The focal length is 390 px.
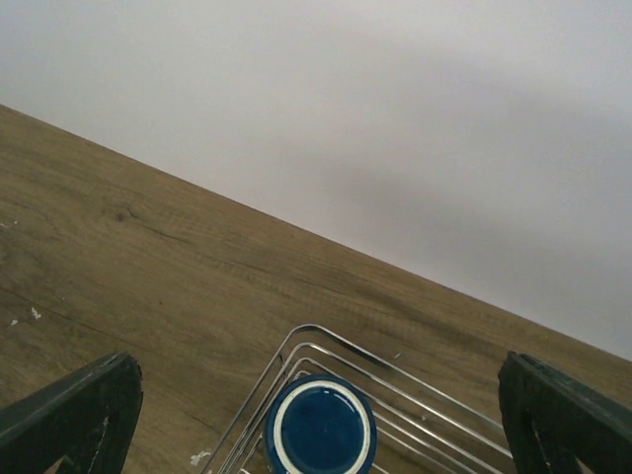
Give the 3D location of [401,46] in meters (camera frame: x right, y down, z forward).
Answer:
(0.067, -0.146, 0.293)

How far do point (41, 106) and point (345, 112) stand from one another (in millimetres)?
465

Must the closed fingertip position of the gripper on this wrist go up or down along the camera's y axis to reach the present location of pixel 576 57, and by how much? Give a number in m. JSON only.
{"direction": "up", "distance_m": 0.154}

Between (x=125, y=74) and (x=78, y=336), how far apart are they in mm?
291

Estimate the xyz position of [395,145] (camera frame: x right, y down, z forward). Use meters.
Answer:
(0.077, -0.087, 0.366)

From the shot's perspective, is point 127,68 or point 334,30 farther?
point 127,68

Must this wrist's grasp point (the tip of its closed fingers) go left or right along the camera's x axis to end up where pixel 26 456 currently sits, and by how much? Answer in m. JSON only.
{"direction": "left", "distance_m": 0.047}

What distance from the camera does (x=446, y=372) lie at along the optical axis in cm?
43.1

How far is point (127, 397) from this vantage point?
89 millimetres

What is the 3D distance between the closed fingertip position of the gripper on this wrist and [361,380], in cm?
34.4

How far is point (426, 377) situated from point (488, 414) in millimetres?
74

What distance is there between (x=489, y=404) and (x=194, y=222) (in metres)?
0.41

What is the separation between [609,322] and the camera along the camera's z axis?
43.4cm

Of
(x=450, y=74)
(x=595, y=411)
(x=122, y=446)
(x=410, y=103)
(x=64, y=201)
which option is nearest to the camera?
(x=595, y=411)

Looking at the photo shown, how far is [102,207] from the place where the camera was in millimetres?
497

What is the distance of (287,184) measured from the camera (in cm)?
46.9

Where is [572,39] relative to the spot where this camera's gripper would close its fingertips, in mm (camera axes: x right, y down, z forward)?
(166, -163, 152)

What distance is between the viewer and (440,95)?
1.017ft

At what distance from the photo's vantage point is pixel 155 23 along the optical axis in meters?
0.36

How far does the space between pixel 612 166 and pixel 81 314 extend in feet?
1.71

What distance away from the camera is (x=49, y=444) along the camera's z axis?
0.07m

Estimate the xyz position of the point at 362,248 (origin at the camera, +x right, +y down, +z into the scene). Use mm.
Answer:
(64, 15, 505)

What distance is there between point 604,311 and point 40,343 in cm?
60.6

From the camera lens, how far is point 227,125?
431 millimetres

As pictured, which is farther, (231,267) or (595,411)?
(231,267)

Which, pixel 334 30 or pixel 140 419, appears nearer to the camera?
pixel 334 30

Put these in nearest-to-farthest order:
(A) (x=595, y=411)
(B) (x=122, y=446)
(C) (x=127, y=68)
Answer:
1. (A) (x=595, y=411)
2. (B) (x=122, y=446)
3. (C) (x=127, y=68)
